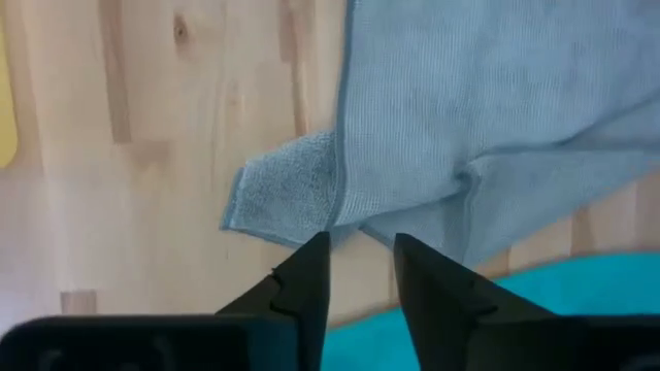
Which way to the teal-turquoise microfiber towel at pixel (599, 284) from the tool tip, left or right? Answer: Right.
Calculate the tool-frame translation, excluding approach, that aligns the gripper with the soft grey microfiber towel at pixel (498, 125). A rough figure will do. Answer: Right 0.10 metres; up 0.02 metres.
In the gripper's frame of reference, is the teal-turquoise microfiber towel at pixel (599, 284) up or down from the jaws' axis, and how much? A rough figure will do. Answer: Down 0.09 metres.
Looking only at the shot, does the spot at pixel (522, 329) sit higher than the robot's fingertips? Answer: No.
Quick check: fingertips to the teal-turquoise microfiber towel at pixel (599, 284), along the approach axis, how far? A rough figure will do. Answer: Approximately 0.10 metres.
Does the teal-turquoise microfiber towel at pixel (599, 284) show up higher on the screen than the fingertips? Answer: No.
